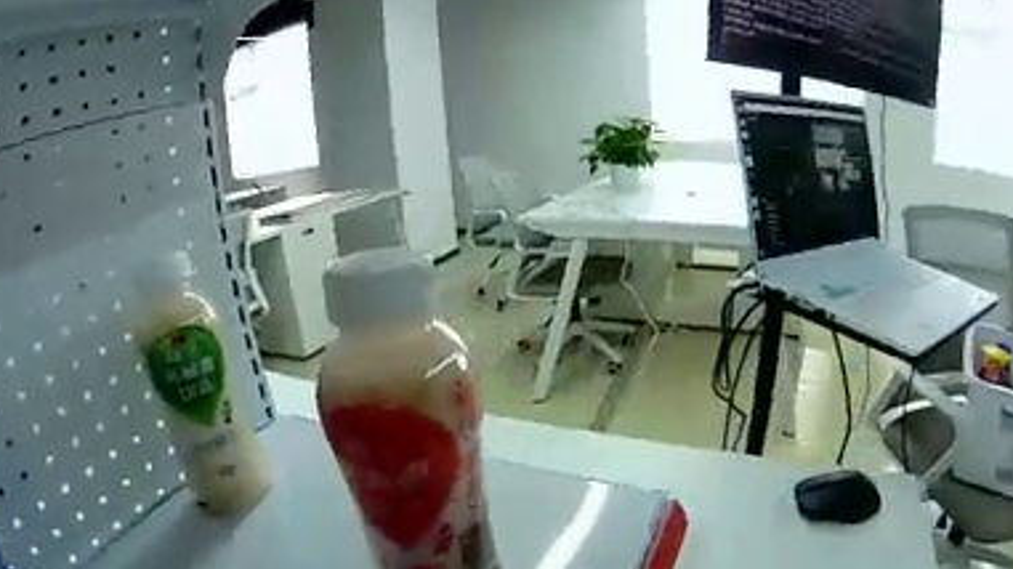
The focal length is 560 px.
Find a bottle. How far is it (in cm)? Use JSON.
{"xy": [394, 381], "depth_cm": 17.9}
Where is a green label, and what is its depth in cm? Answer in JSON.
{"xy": [190, 368], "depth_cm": 29.0}
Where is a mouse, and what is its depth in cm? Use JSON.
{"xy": [838, 495], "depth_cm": 53.0}
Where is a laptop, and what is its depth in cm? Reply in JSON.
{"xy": [814, 222], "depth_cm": 71.6}
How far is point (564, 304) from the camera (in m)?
2.18
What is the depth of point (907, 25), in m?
0.61
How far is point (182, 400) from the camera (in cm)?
29.2
